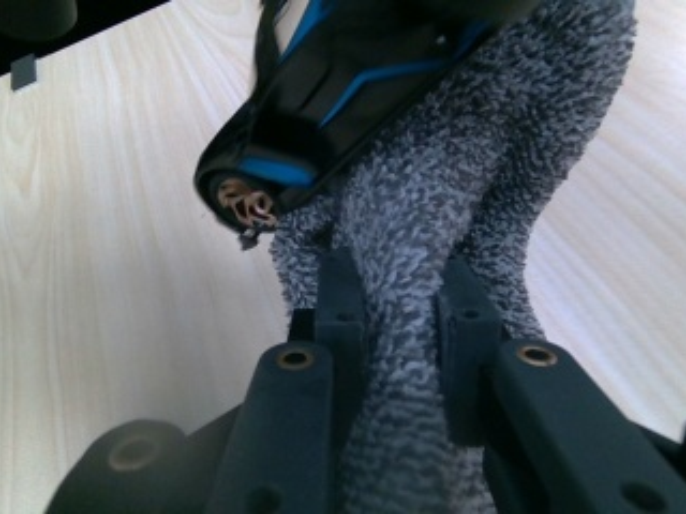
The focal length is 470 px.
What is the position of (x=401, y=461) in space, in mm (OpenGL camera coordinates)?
(10, -33, -75)

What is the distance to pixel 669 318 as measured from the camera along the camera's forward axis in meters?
0.175

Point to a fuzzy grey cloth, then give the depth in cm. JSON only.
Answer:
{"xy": [472, 161], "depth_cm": 9.1}

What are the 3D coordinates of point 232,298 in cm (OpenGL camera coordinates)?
(-5.3, -2.0, -22.3)

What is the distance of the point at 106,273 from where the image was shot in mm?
250

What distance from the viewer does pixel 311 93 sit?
0.295 ft

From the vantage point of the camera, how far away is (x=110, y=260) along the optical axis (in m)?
0.254

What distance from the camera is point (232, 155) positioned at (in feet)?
0.352

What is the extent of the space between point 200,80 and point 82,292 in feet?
0.563

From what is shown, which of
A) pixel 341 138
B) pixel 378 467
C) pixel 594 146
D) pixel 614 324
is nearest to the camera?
pixel 378 467

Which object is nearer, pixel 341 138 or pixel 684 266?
pixel 341 138

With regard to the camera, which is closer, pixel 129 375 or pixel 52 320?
pixel 129 375

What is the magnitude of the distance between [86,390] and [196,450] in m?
0.187

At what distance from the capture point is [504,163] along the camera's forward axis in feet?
0.336

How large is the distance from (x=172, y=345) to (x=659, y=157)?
0.796 feet

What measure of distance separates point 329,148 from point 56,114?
0.337 meters

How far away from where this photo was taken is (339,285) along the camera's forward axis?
86 mm

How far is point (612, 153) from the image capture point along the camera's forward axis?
8.71 inches
